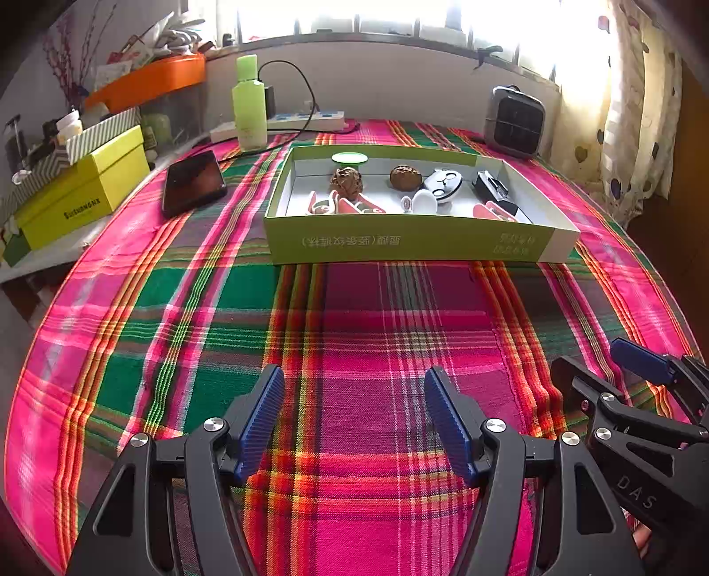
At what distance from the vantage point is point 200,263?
6.90 inches

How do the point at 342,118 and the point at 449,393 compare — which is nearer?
the point at 449,393

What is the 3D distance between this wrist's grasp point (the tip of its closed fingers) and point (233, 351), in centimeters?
6.3

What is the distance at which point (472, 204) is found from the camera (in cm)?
23.5

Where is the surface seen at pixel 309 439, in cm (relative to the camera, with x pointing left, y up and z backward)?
(1.9, -5.9, -10.4)

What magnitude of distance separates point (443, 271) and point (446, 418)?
4.35 inches

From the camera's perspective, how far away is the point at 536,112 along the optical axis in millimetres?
318

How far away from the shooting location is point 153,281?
0.534 ft

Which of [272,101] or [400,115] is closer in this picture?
[272,101]

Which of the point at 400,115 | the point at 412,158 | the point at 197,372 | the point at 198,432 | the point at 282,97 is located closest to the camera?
the point at 198,432

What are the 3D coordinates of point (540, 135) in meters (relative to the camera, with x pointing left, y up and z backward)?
(-0.346, 0.309, -0.349)

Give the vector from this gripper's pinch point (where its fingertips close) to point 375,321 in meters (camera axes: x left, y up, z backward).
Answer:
(-0.012, 0.024, -0.015)

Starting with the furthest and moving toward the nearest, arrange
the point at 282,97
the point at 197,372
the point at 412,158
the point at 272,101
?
the point at 282,97
the point at 272,101
the point at 412,158
the point at 197,372

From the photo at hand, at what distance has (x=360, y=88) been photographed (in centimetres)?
49.6

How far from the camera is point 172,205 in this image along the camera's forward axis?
0.221 metres

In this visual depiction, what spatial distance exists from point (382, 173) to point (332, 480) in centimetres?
27.1

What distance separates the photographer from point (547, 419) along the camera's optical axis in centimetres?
10.5

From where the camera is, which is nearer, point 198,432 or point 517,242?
point 198,432

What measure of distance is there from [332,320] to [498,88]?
51.0 centimetres

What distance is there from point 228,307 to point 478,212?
0.675 feet

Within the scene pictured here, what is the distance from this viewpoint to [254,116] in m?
0.306

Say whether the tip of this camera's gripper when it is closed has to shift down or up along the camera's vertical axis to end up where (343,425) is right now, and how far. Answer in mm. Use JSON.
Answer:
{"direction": "down", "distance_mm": 19}

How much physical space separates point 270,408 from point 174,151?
589 mm

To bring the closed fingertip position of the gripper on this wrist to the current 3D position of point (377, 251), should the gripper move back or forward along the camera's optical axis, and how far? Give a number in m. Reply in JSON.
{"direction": "forward", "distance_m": 0.036}

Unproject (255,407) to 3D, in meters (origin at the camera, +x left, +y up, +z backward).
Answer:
(0.033, -0.036, -0.082)

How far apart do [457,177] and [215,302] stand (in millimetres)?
222

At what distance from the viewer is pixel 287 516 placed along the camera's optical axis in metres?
0.081
